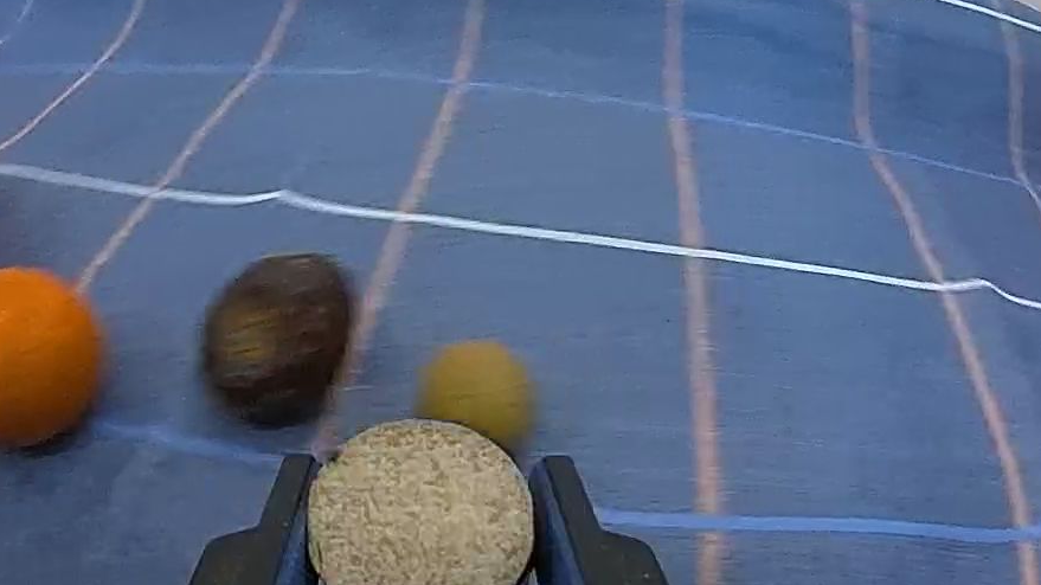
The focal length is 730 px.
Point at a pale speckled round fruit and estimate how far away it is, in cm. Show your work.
Location: (421, 524)
Endpoints: (308, 536), (534, 525)
Size in pixels = √((534 − 308)² + (536 − 525)²) = 226 px
Real size ≈ 3.2 cm
Depth = focal length × real size / size in pixels = 730 × 3.2 / 226 = 10.3 cm
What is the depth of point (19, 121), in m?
0.286
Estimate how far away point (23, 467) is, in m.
0.157
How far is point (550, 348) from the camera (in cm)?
18.4
